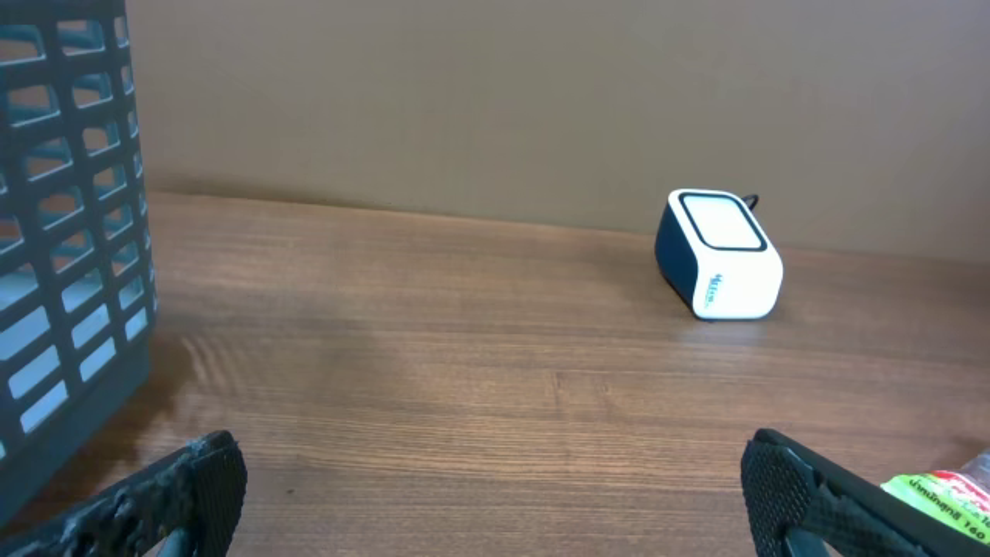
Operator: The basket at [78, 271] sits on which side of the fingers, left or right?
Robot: Left
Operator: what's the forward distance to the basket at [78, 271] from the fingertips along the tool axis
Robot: 150 mm
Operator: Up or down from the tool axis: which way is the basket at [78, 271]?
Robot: Down
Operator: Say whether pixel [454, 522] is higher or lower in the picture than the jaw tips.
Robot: Lower
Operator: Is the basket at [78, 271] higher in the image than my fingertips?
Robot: Yes
